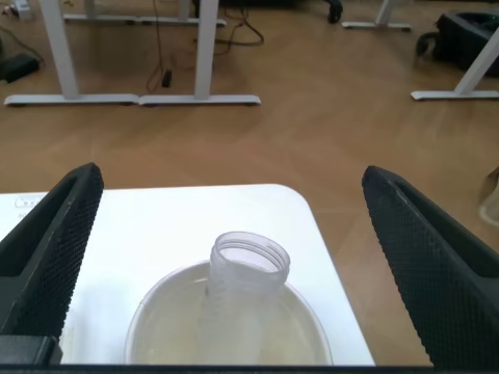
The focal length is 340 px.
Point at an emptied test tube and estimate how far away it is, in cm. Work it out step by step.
Location: (250, 261)
Edges: (206, 295), (272, 306)
Span in pixels = √((272 - 206)² + (306 - 295)²) = 67 px
True span ≈ 2.9 cm
Depth = focal length · true span / span in pixels = 340 · 2.9 / 67 = 14.7 cm
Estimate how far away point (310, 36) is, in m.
2.268
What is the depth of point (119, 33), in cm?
208.1
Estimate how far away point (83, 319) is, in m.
0.217
